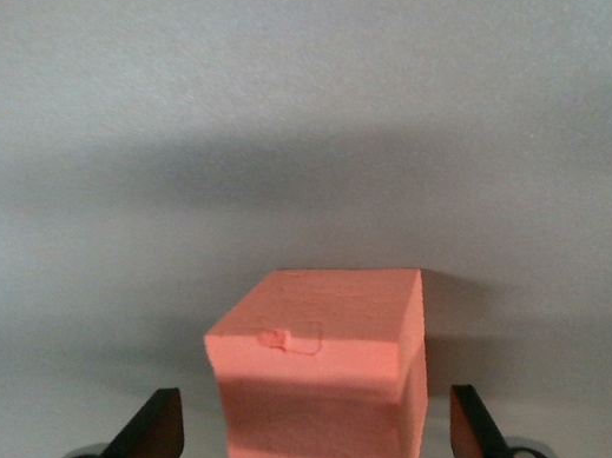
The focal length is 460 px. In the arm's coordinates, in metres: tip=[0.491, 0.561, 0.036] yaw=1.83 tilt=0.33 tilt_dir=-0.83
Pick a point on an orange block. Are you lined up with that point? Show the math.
Orange block: pixel (321, 392)
Where the gripper would land: (317, 394)
Offset right in the picture ≈ 0.012 m
Offset up in the picture ≈ 0.023 m
Picture right, in the arm's axes = (cos(yaw), sin(yaw)) = (cos(1.83), sin(1.83)) = (-0.256, 0.967)
Picture up, in the arm's axes = (-sin(yaw), cos(yaw)) = (-0.967, -0.256)
Move = offset right × picture right + offset up × picture up = 0.012 × (-0.256, 0.967) + 0.023 × (-0.967, -0.256) = (-0.025, 0.006) m
Target = tip + move = (0.491, 0.561) + (-0.025, 0.006) = (0.466, 0.567) m
Distance to move = √((-0.025)² + 0.006²) = 0.026 m
Lined up (within 0.02 m)? 0.026 ≥ 0.02, so no
